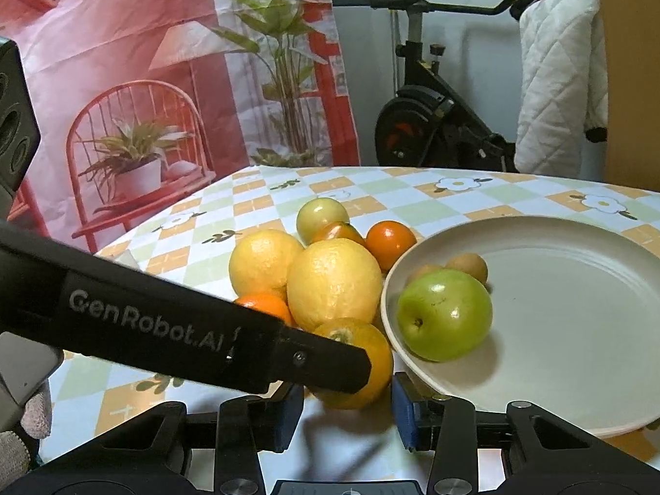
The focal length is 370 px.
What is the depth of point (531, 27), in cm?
60.6
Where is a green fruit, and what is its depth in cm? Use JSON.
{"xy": [446, 308], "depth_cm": 16.6}
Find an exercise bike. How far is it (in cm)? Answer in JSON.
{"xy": [427, 126], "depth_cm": 117.8}
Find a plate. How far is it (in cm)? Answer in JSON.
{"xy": [597, 333], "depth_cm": 17.6}
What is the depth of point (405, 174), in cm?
48.8
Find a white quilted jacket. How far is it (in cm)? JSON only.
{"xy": [562, 34], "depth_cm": 50.4}
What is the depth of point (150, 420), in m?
0.075
